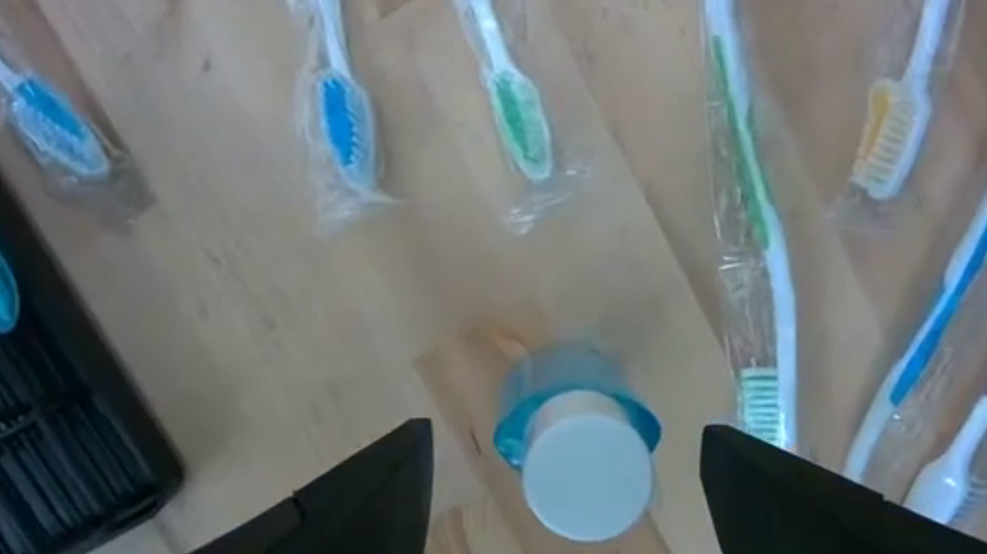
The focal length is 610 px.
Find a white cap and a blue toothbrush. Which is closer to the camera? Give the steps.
White cap: at (586, 467), depth ≈ 11.5 cm
Blue toothbrush: at (55, 131), depth ≈ 17.6 cm
Depths: 11.5 < 17.6
Closer: white cap
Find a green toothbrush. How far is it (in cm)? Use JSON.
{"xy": [519, 112], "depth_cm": 19.0}
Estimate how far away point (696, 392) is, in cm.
20.3
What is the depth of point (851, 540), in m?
0.066
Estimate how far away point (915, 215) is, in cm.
19.5
